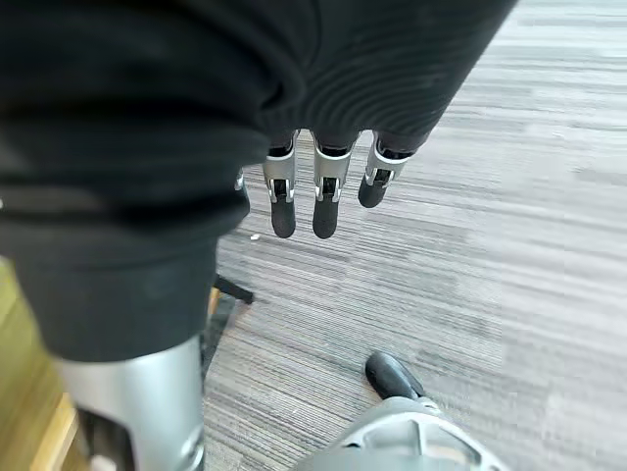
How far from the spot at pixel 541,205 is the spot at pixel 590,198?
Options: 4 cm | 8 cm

8 cm

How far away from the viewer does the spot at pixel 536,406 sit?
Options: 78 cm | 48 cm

48 cm

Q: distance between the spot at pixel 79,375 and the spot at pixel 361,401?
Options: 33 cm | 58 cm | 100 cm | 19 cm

58 cm

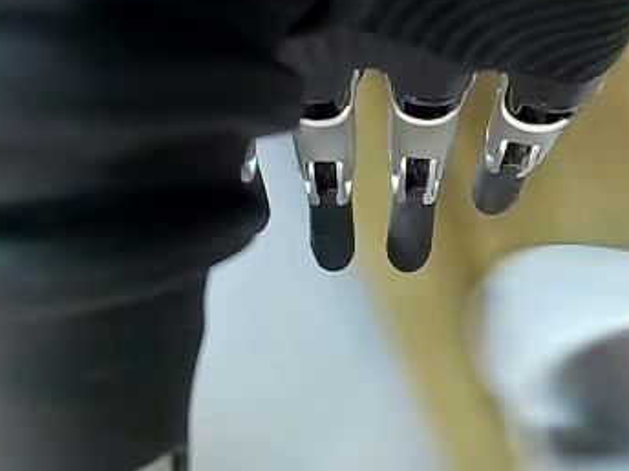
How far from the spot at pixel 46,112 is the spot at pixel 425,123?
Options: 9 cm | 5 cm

9 cm

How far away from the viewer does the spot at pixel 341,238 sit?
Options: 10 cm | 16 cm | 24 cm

16 cm

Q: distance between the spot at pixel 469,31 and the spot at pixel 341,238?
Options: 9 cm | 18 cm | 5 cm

9 cm

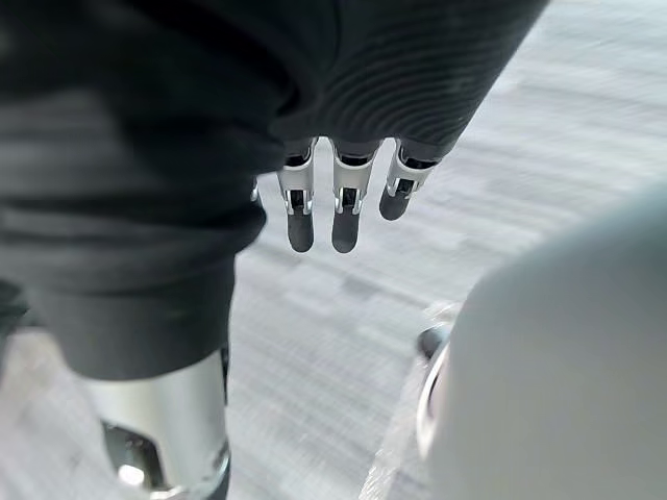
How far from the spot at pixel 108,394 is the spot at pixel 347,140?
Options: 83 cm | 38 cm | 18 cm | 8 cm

8 cm

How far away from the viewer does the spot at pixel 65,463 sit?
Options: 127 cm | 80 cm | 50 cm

80 cm

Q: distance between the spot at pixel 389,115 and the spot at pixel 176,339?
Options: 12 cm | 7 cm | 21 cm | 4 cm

7 cm

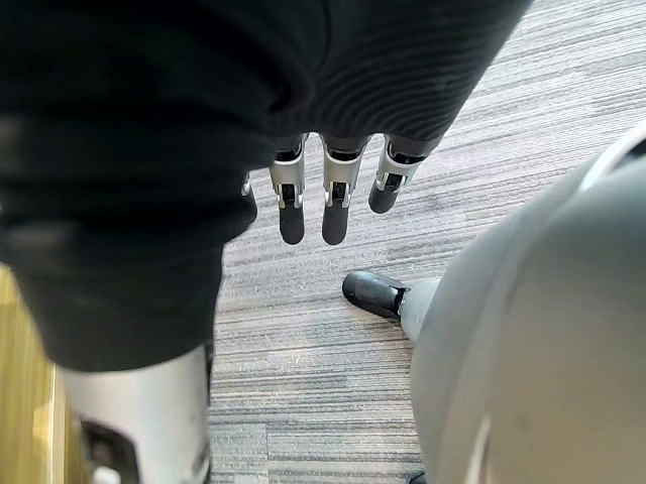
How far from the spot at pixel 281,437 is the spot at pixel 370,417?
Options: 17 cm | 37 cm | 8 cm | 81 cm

17 cm

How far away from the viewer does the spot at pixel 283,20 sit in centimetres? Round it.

4 cm.

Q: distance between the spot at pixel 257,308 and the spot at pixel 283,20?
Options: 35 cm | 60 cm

60 cm

